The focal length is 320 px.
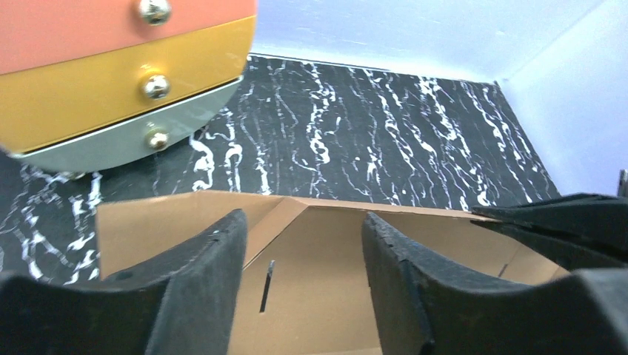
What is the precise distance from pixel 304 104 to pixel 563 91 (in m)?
0.59

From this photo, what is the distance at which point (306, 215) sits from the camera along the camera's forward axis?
0.20 m

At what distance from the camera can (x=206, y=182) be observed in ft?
1.28

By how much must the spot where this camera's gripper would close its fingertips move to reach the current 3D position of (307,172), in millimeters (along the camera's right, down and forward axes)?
(2, -29, 303)

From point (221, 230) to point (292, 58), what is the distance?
491 mm

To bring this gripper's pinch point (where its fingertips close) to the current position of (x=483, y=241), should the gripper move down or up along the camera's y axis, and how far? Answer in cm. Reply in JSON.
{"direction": "down", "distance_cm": 3.2}

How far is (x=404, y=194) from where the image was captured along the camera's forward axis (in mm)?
502

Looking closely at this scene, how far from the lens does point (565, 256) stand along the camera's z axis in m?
0.18

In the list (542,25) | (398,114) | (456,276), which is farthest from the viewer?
(542,25)

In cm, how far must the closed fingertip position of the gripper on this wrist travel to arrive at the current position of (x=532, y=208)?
16.3

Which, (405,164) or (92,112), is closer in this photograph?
(92,112)

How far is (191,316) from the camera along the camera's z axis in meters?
0.08

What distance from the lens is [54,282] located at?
0.956ft

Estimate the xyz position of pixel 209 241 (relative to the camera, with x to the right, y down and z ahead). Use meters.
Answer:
(-0.032, 0.020, 0.104)

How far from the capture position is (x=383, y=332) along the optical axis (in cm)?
10.8

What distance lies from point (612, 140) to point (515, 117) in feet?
0.59

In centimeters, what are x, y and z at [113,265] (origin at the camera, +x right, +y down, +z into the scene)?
(-12.0, 5.2, 19.5)

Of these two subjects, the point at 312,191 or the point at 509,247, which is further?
the point at 312,191

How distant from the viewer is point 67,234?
0.31 metres

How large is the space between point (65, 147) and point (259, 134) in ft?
0.77

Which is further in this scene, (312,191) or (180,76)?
(312,191)

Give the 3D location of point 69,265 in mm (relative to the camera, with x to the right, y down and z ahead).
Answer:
(-227, 82, 302)

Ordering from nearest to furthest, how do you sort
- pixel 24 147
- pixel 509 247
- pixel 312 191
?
pixel 24 147 < pixel 509 247 < pixel 312 191

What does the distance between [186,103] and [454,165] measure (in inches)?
18.39

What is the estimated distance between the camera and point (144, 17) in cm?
21.0

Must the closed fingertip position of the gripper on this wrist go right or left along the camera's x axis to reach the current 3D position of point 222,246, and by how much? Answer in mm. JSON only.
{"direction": "left", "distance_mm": 26}

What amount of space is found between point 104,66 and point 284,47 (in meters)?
0.36
